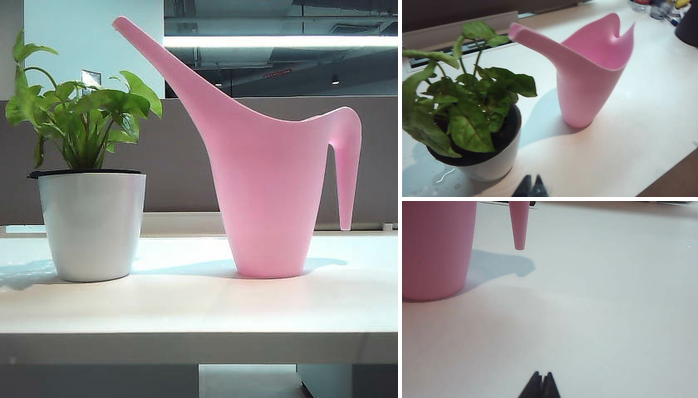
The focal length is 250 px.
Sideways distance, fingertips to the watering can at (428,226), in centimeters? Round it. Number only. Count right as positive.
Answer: -14
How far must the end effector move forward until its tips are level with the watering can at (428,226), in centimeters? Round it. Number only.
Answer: 19
